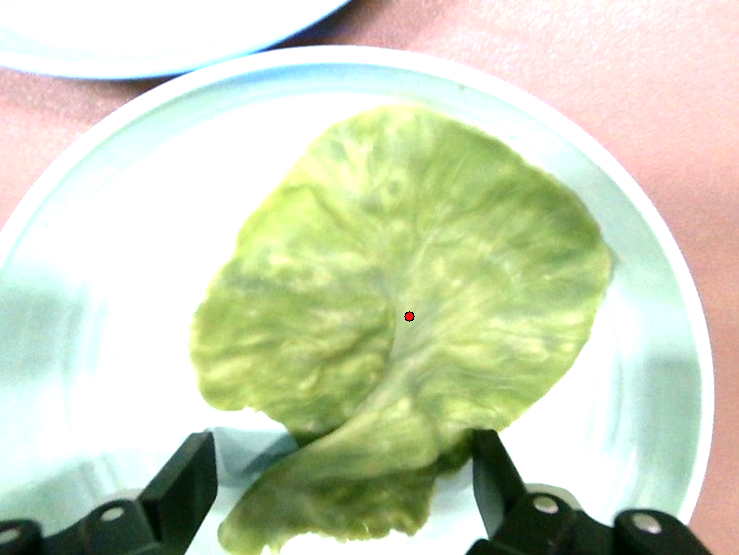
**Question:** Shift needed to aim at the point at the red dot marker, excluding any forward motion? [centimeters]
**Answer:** Adjust 2.0 cm right and 4.9 cm up.

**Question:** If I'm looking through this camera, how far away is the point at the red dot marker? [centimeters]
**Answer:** Depth: 13.6 cm.

